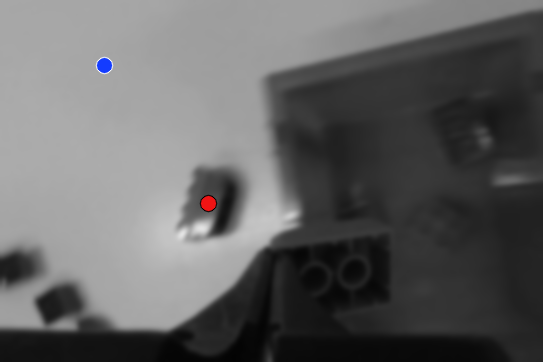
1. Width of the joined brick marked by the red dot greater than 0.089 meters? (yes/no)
No
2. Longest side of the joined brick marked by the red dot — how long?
0.062 meters
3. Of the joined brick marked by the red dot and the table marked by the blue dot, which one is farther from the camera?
The table
